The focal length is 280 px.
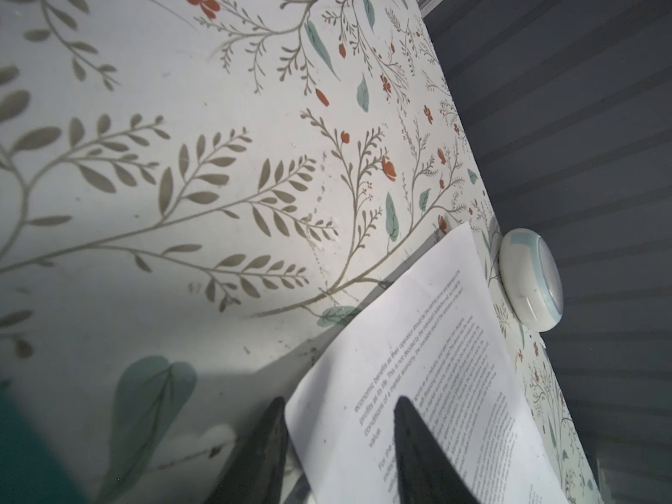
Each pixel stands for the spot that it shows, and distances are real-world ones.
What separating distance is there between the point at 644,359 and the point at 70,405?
58.1 cm

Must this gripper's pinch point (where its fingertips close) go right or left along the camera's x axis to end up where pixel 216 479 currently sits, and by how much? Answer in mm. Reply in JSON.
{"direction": "left", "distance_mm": 35}

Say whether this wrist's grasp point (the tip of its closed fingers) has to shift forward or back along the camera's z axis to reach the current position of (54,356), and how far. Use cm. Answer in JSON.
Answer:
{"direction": "back", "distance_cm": 2.9}

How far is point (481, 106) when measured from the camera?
1.297 feet

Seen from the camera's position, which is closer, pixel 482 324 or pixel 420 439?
pixel 420 439

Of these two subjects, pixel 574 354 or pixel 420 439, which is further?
pixel 574 354

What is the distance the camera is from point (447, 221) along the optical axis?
24.3cm

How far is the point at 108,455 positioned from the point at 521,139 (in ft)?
1.559

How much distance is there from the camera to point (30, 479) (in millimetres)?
59

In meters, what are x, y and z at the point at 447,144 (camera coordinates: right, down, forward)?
(0.114, -0.103, 0.289)

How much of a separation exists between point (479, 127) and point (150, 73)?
424 millimetres

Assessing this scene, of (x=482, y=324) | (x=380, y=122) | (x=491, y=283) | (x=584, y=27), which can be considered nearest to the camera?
(x=380, y=122)

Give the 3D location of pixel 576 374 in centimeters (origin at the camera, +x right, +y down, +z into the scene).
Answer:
(37.7, 17.9, 43.6)

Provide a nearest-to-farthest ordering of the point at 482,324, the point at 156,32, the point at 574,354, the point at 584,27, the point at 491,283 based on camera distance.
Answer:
the point at 156,32 < the point at 482,324 < the point at 491,283 < the point at 584,27 < the point at 574,354

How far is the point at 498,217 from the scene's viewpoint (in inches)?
16.84

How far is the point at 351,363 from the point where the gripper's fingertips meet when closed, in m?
0.035

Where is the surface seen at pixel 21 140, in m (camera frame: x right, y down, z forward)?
(-0.077, -0.026, 0.070)

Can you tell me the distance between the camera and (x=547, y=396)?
13.12 inches

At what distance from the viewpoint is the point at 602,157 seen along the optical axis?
338 mm

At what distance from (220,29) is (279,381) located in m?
0.136

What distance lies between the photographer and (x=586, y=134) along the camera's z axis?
33.9cm

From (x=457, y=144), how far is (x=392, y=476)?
30.0 cm

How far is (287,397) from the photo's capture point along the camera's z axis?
0.103 m

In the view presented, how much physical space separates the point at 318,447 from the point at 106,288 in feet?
0.284

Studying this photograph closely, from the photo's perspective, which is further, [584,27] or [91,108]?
[584,27]

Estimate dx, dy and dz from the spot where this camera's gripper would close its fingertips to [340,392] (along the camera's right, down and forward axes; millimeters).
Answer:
(2, 5, 26)

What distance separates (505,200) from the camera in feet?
1.359
